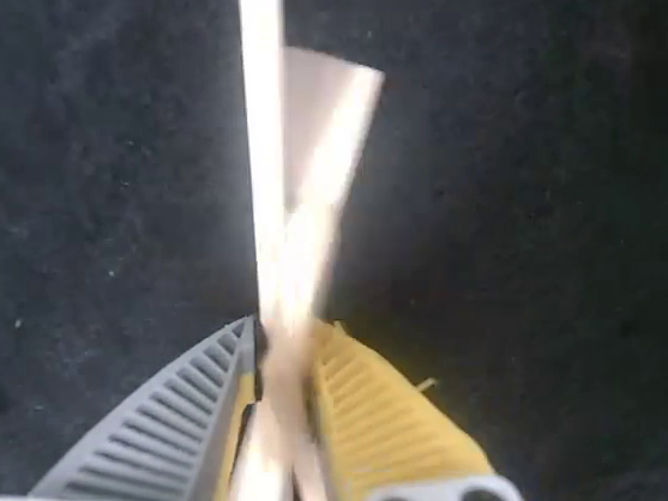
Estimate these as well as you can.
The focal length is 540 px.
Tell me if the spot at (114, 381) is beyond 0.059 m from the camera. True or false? True
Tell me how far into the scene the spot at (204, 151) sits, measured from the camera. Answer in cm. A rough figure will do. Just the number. 10
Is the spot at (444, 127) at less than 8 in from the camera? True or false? True
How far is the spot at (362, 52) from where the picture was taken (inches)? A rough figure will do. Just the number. 4
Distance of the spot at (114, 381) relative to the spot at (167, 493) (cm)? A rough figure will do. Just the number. 5
